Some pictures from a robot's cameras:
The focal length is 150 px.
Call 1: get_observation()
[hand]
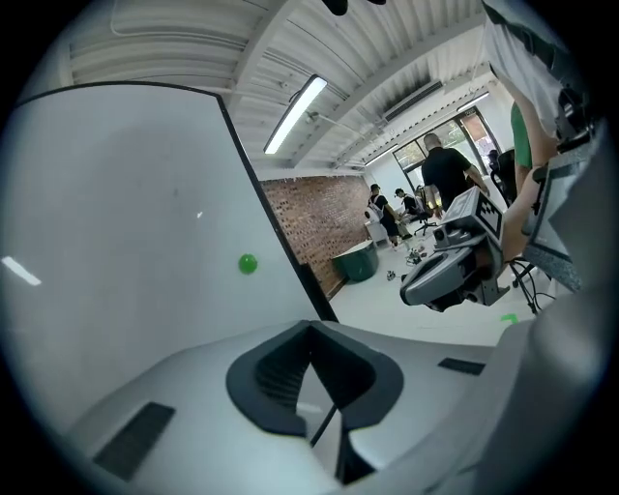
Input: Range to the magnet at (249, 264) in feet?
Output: 0.8 feet.
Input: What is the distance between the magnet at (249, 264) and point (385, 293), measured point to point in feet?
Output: 7.6 feet.
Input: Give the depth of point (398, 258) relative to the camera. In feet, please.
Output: 9.7 feet.
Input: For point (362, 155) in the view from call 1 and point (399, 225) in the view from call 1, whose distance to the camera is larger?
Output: Point (362, 155) in the view from call 1.
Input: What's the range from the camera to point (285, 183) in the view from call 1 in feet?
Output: 11.0 feet.
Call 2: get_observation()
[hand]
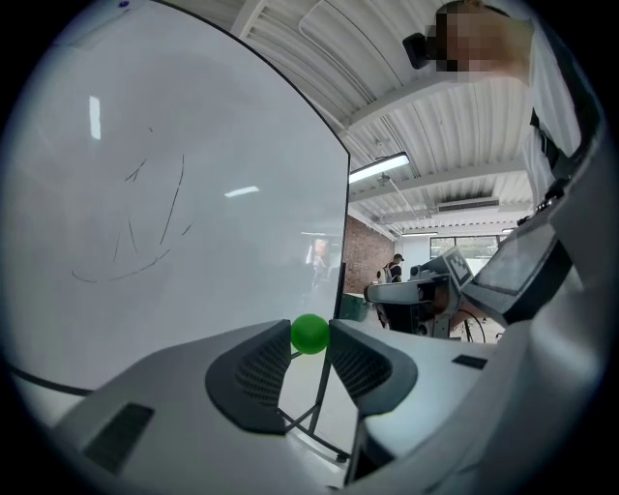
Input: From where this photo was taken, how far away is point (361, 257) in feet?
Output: 14.6 feet.
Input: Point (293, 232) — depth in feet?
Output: 1.4 feet.
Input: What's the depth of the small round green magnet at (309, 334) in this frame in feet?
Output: 0.3 feet.
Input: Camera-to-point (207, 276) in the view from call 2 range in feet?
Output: 0.8 feet.
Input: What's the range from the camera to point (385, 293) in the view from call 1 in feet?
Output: 6.7 feet.
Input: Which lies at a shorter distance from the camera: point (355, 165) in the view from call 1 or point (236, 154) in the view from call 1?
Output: Point (236, 154) in the view from call 1.
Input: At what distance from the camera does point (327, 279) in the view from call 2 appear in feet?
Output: 1.8 feet.
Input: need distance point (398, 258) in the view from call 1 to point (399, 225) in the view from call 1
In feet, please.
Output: 3.6 feet.
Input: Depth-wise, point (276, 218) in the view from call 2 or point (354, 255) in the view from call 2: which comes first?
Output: Point (276, 218) in the view from call 2.
